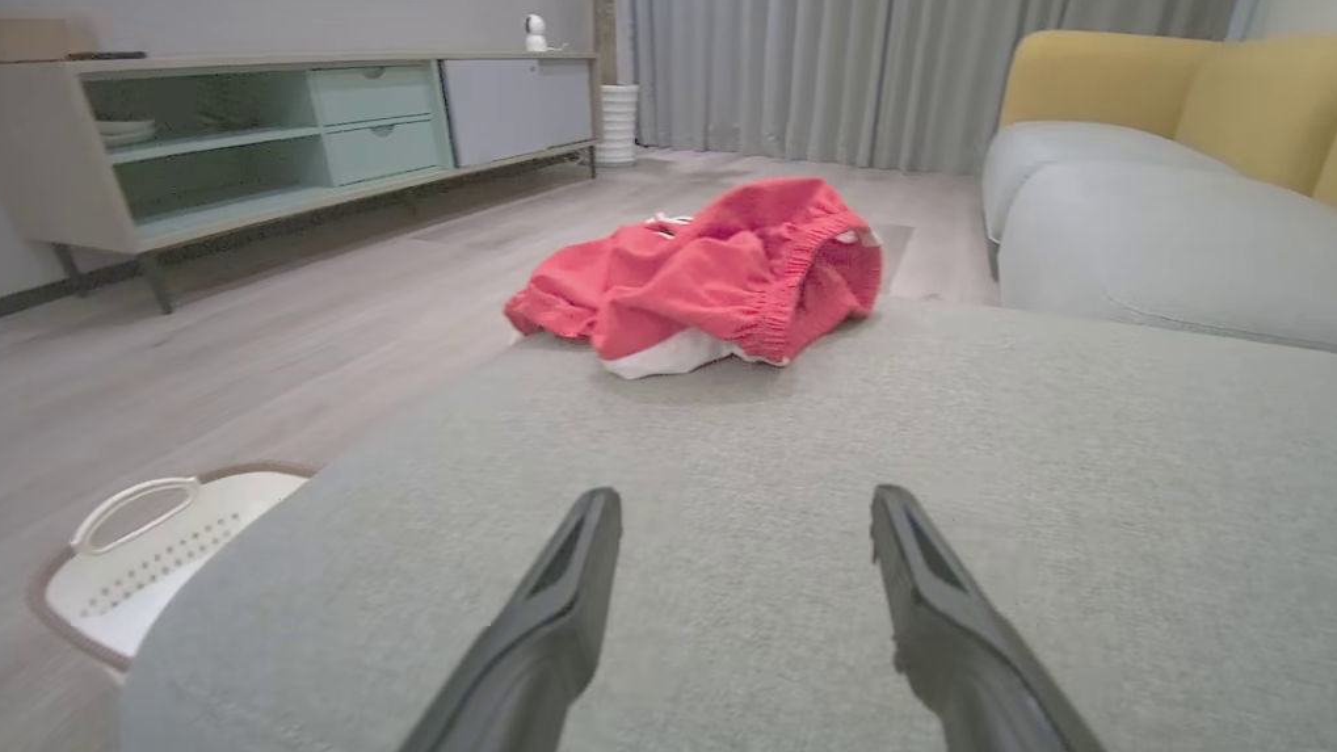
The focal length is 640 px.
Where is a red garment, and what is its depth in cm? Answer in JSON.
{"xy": [745, 273], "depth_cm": 35.1}
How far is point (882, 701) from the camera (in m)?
0.20
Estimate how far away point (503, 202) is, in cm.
242.7
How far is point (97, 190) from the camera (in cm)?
122.6
